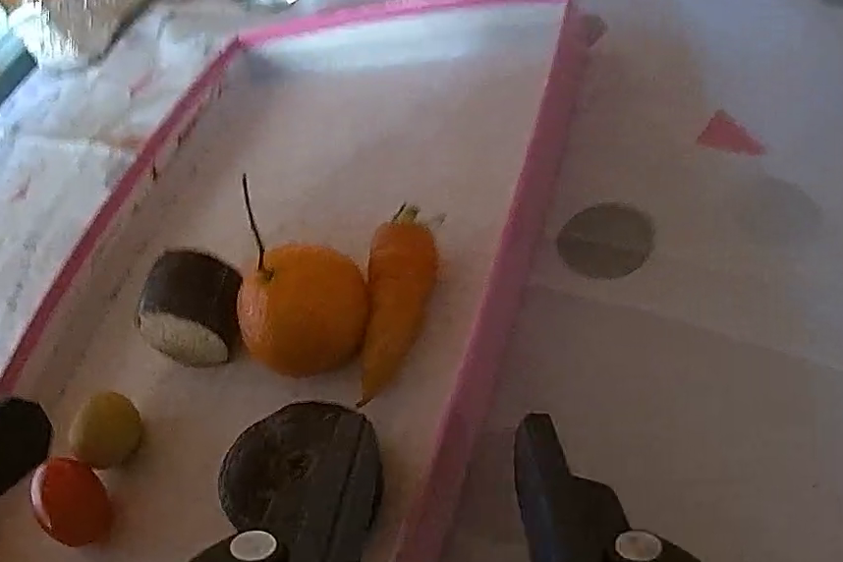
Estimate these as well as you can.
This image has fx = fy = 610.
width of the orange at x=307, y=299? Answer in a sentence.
I'd put it at 37 mm.

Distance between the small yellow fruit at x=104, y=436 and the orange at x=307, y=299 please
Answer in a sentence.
I'd say 89 mm.

